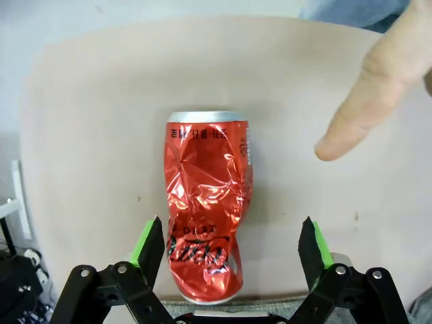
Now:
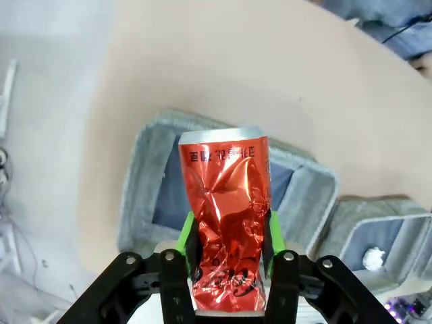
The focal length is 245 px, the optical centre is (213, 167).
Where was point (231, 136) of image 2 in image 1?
moved
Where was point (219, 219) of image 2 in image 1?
moved
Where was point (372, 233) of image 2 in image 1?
out of view
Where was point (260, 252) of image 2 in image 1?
moved
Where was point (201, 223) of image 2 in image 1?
moved
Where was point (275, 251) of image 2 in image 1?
on the gripper
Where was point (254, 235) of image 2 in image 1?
moved
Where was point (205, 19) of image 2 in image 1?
[174, 78]
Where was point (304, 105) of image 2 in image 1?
[388, 166]
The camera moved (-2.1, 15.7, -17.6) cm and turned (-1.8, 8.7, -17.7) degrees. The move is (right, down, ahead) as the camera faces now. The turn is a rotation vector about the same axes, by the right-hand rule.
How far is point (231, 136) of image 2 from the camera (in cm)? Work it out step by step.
In image 1: it moved, so can't triangulate
Estimated depth ≈ 12.9 cm
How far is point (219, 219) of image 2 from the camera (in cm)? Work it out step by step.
In image 1: it moved, so can't triangulate
Estimated depth ≈ 13.2 cm
